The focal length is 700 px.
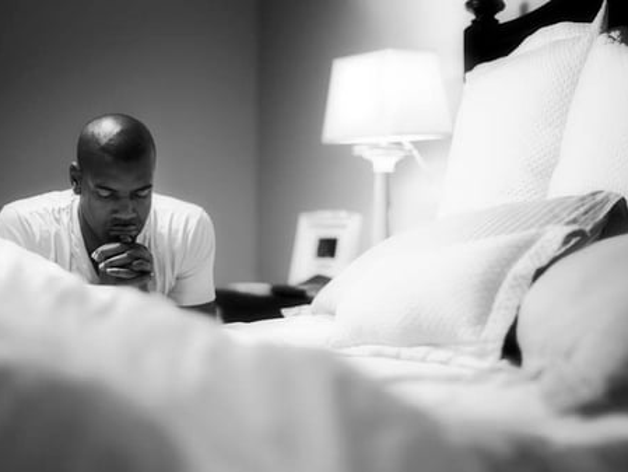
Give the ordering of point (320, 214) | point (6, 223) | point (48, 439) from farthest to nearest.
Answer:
point (320, 214)
point (6, 223)
point (48, 439)

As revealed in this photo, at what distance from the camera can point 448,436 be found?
48 cm

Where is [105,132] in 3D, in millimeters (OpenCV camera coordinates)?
(-493, -245, 1651)

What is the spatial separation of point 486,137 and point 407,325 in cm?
64

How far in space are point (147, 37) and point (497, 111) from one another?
174 cm

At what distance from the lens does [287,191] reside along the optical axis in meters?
2.89

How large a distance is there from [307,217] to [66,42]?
1067 mm

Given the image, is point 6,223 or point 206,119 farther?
point 206,119

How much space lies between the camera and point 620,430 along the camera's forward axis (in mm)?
584

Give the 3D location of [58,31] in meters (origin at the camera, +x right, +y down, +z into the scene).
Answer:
(-0.91, -0.73, 2.48)

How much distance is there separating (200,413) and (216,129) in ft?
8.55

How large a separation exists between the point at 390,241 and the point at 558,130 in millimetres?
412

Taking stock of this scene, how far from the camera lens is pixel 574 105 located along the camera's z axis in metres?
1.25

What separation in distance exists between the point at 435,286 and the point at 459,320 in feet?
0.20

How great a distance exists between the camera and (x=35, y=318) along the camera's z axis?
426mm

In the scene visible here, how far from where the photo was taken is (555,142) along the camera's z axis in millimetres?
1314

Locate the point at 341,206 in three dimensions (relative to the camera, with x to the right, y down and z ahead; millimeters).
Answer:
(106, -111, 2635)

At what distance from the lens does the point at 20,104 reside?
2.41m

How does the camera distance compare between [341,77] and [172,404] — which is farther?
[341,77]

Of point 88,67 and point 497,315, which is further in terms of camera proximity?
point 88,67

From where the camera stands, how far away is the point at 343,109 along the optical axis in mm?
1973

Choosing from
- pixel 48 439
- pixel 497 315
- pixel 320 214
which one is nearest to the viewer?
pixel 48 439

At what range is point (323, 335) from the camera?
110cm
